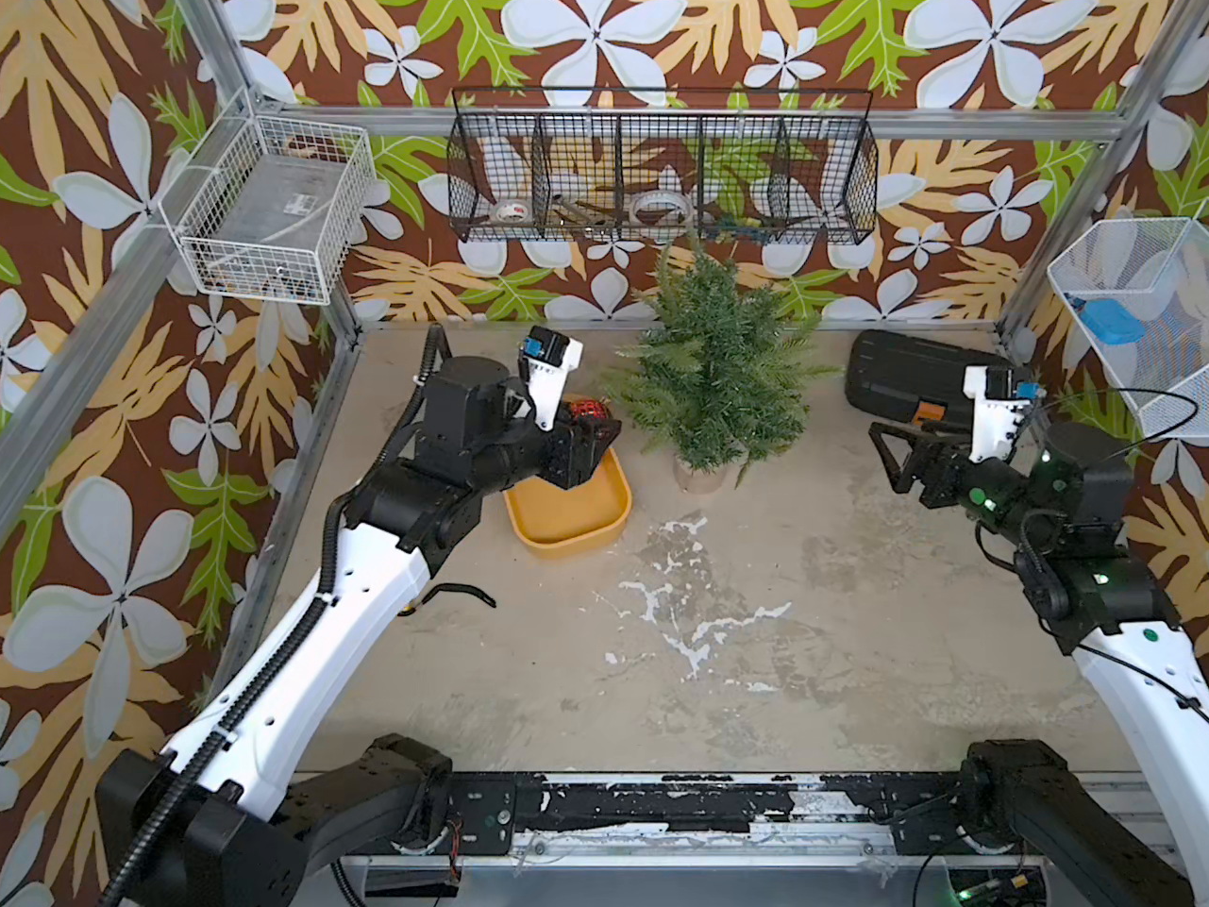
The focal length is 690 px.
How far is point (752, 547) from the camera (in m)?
0.962
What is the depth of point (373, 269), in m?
1.162
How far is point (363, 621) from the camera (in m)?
0.466
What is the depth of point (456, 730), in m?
0.816
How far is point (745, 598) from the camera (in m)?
0.919
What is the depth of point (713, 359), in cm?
81.0
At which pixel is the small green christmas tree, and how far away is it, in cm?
(706, 337), 78.0 cm
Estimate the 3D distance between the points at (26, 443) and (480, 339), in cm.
71.3
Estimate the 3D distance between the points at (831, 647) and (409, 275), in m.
0.885
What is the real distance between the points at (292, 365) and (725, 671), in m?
0.797
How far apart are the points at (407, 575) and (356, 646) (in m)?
0.055
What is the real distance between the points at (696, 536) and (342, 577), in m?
0.572
